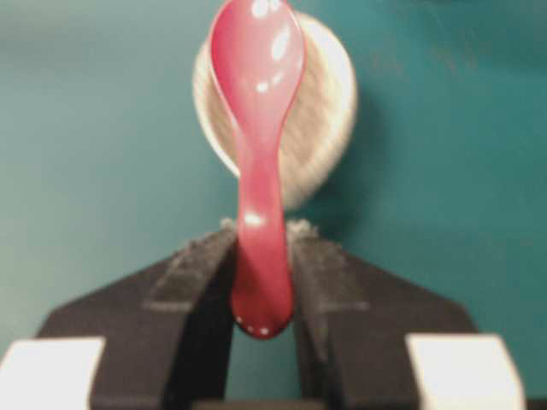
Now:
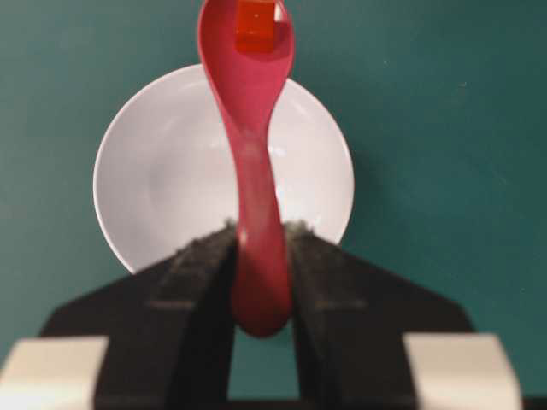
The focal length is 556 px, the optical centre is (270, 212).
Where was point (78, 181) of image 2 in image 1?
out of view
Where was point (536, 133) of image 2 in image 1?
out of view
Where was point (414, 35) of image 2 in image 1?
out of view
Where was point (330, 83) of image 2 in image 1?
out of view
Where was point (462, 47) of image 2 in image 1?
out of view
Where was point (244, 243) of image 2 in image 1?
moved
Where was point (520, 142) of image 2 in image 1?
out of view
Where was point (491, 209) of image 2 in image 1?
out of view
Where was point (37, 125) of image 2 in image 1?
out of view
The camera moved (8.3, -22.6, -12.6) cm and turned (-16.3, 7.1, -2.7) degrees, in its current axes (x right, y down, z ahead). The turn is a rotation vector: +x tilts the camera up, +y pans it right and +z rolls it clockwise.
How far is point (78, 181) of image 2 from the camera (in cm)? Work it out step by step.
Same point in image 1: out of view, so can't triangulate
Depth ~ 39.1 cm
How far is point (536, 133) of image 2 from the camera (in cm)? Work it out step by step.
Same point in image 1: out of view, so can't triangulate
Depth ~ 42.5 cm
